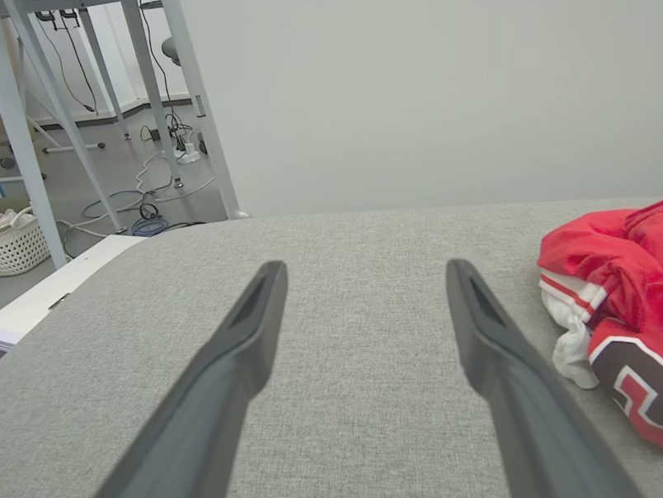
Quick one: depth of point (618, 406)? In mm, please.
201 mm

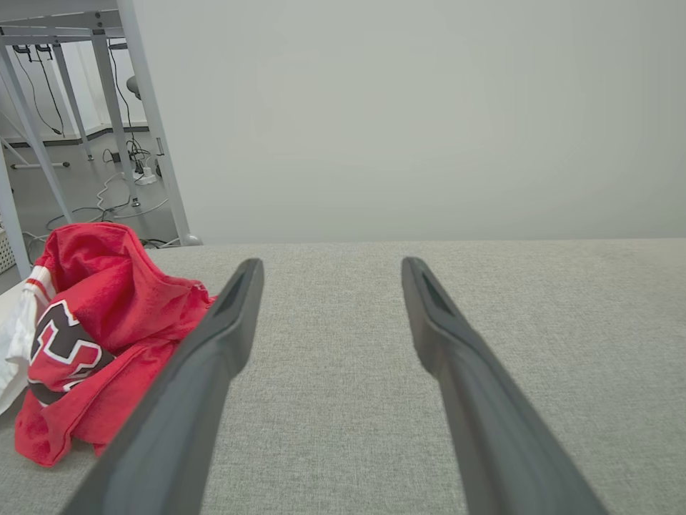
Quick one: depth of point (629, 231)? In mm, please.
732 mm

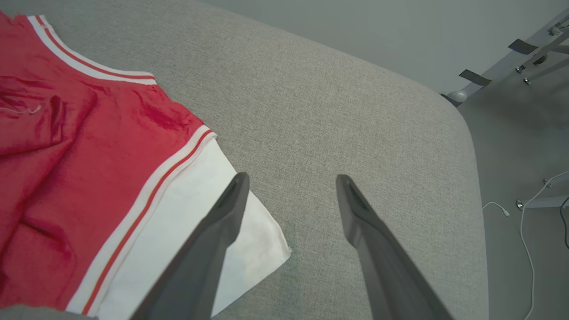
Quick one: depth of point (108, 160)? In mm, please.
174 mm

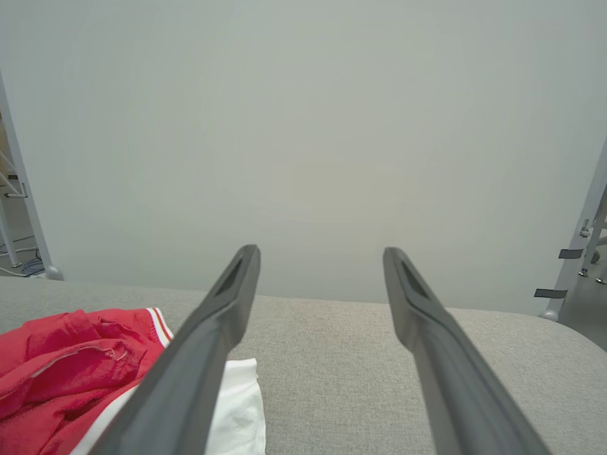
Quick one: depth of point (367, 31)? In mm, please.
507 mm

